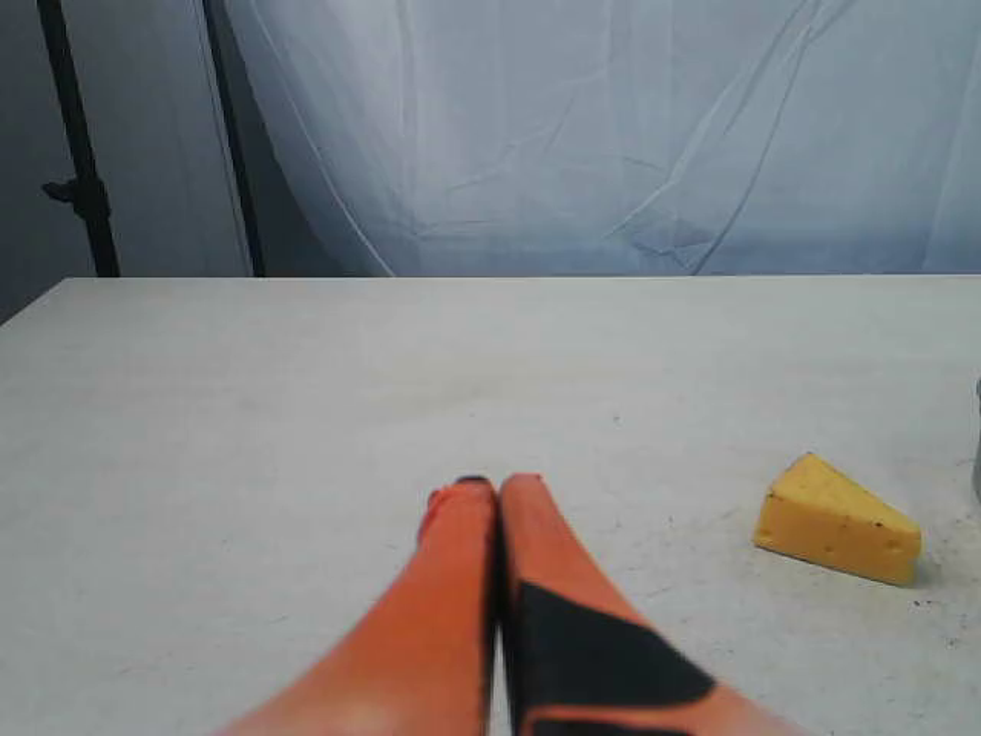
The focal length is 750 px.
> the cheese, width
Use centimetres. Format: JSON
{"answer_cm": 4.3}
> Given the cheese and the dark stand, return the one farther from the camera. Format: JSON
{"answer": "dark stand"}
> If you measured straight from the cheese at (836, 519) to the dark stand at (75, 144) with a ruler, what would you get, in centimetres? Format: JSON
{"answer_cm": 70.1}
